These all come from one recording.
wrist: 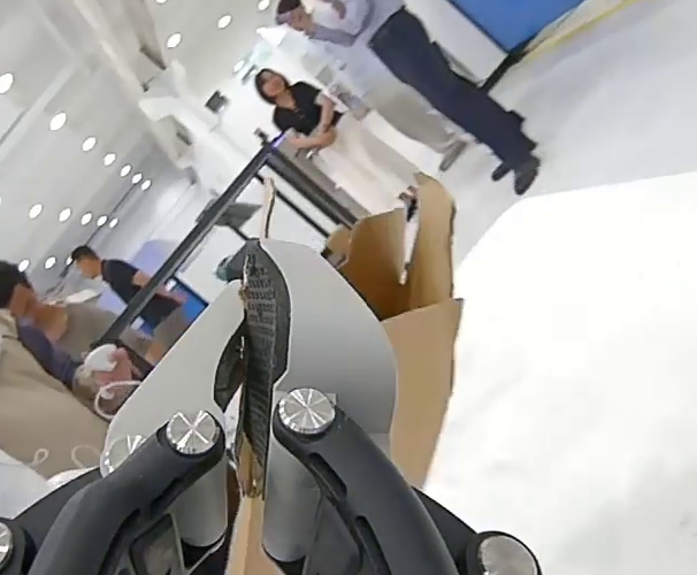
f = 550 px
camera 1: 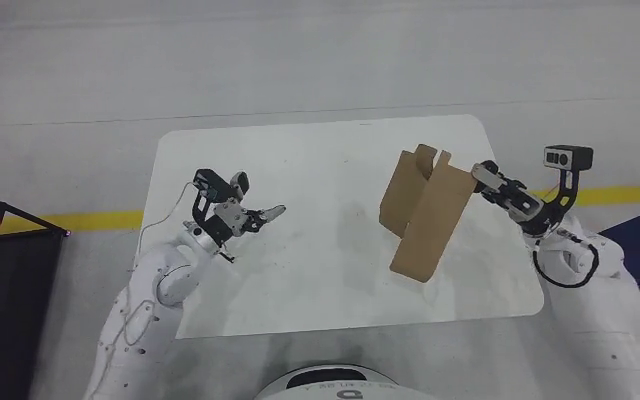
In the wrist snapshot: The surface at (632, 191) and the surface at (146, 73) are 566.6 centimetres apart.
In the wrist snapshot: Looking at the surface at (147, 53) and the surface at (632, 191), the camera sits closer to the surface at (632, 191).
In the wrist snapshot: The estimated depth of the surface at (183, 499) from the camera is 8.1 centimetres.
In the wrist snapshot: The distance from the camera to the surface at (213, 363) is 10.8 centimetres.
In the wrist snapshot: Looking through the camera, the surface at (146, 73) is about 536.8 centimetres away.
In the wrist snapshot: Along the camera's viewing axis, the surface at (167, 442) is 8.2 centimetres out.
